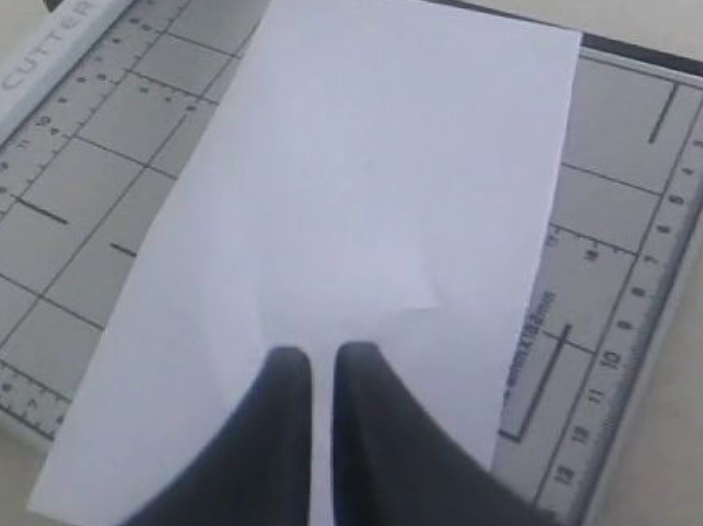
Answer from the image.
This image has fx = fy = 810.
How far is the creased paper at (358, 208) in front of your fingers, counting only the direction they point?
10.3 centimeters
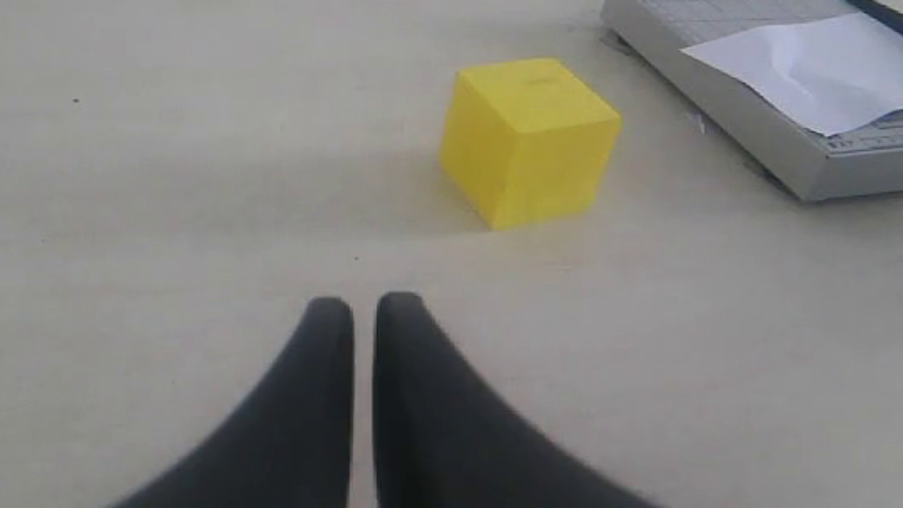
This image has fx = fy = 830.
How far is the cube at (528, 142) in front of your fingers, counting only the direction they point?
25.3 centimeters
